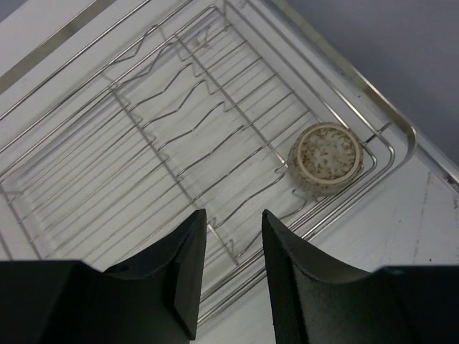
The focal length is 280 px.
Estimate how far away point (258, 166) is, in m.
0.34
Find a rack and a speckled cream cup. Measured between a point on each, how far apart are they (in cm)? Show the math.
Rack: at (187, 122), depth ~ 36.5 cm
Speckled cream cup: at (325, 157), depth ~ 26.8 cm
Difference in the image plane ~ 15.7 cm
Depth difference = 36.5 - 26.8 = 9.7 cm
Total distance = sqrt(difference in the image plane**2 + depth difference**2) = sqrt(15.7**2 + 9.7**2) = 18.5 cm
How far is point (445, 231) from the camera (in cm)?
30.3
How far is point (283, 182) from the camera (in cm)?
33.4
